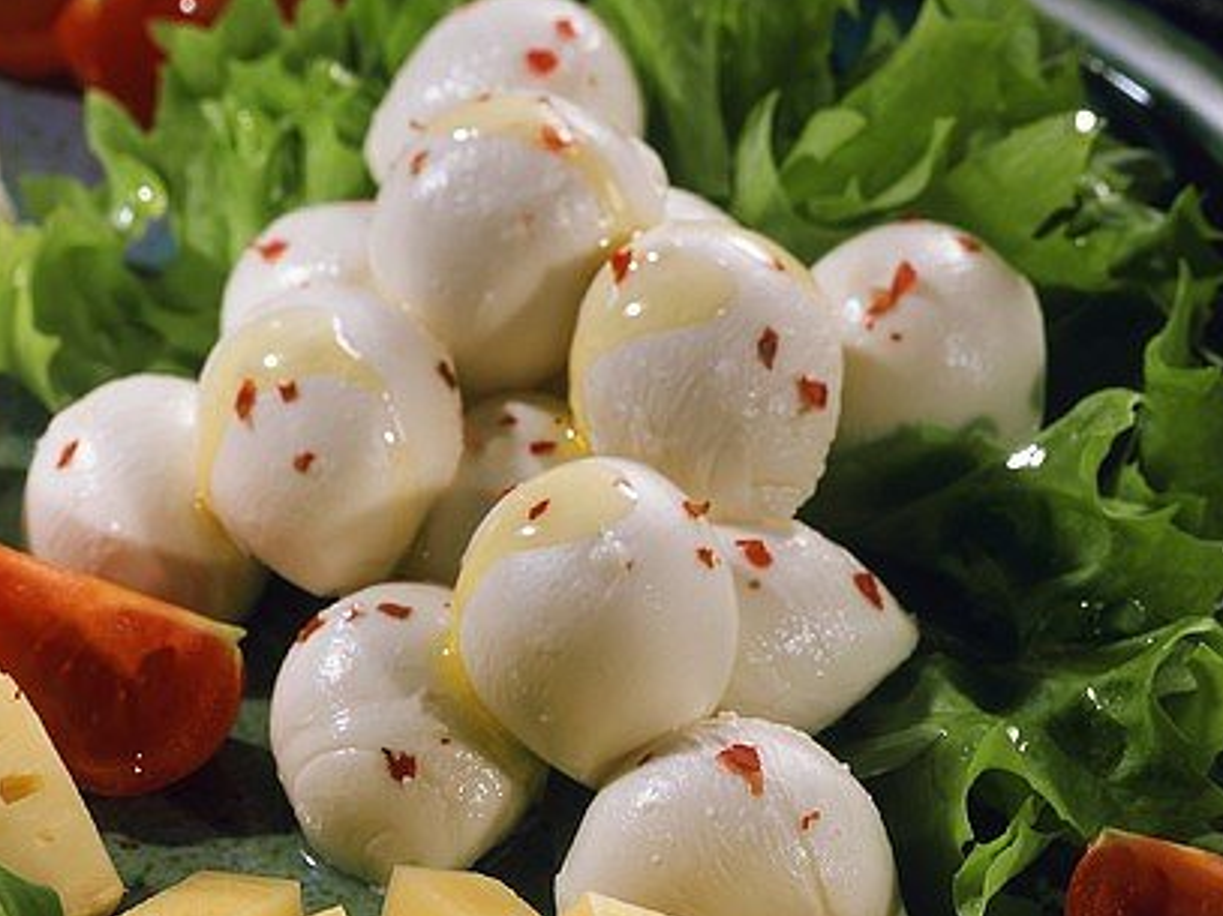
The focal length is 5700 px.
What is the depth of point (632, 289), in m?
0.553
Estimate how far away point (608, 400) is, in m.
0.551
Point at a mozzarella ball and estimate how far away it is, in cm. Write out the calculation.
Pixel: (743, 842)
Edges: (587, 809), (893, 875)
Apparent span = sqrt((893 - 587)**2 + (875 - 809)**2) = 313 px
Physical span ~ 2.9 cm
Depth = focal length * physical span / apparent span = 5700 * 2.9 / 313 = 52.8 cm
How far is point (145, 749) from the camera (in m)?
0.555
